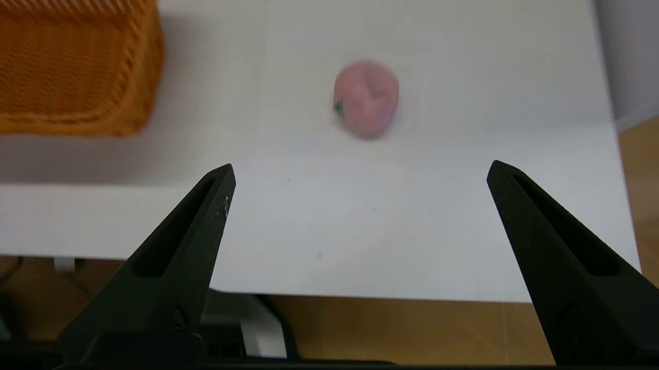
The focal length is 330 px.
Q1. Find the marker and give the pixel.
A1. No marker in view, so I can't say.

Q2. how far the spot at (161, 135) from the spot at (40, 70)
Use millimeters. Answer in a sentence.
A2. A straight line from the spot at (161, 135) to the spot at (40, 70) would be 143 mm long.

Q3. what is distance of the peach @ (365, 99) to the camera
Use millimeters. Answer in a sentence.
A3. The peach @ (365, 99) sits 276 mm from the camera.

